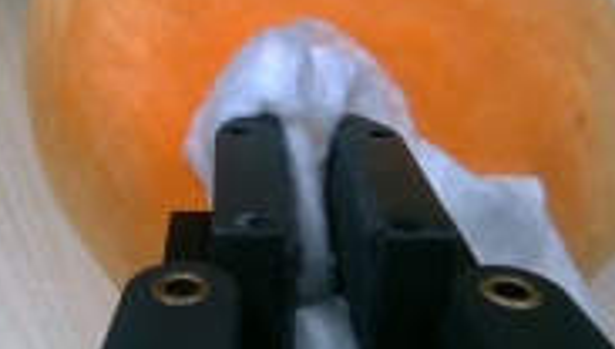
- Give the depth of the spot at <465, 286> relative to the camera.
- 0.070 m
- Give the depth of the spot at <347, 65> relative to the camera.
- 0.099 m
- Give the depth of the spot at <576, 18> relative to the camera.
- 0.112 m
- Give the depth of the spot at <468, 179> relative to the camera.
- 0.097 m
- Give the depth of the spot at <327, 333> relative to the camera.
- 0.083 m
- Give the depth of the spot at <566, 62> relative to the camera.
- 0.107 m
